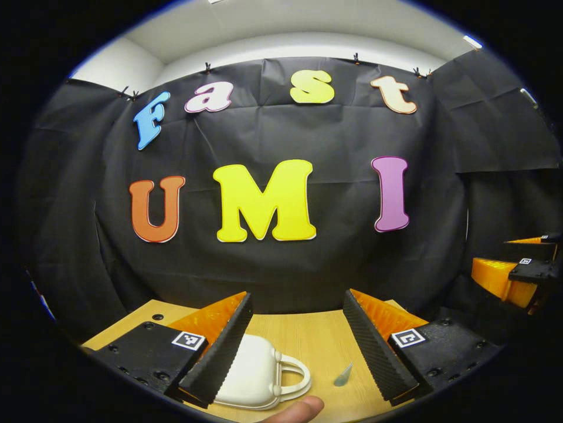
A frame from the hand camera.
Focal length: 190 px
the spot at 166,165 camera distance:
0.656 m.
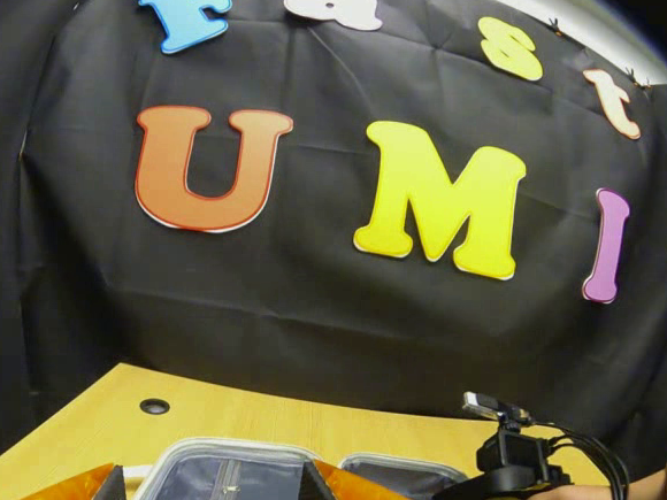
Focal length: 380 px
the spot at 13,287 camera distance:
0.557 m.
